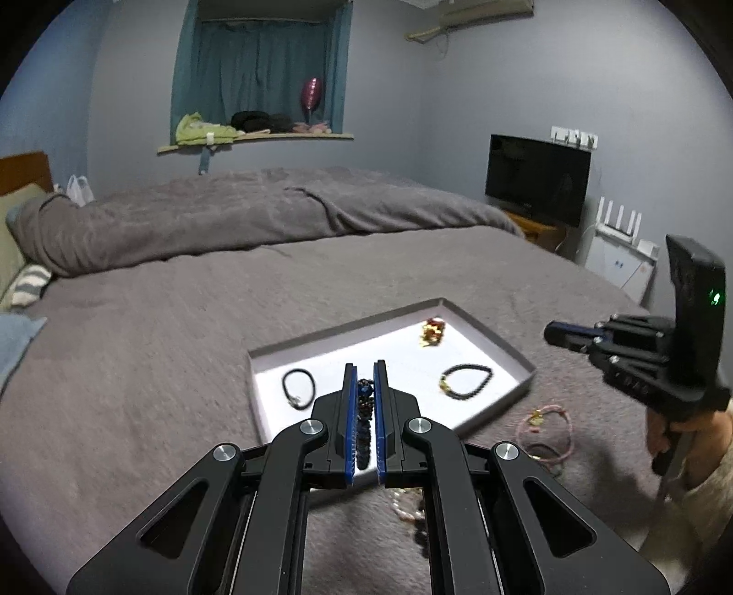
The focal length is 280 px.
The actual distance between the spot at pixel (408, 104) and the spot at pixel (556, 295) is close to 8.3 feet.
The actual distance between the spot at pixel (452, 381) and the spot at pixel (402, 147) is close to 8.6 feet.
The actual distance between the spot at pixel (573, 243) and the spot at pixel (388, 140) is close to 6.0 feet.
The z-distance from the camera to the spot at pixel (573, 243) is 4.3 feet.
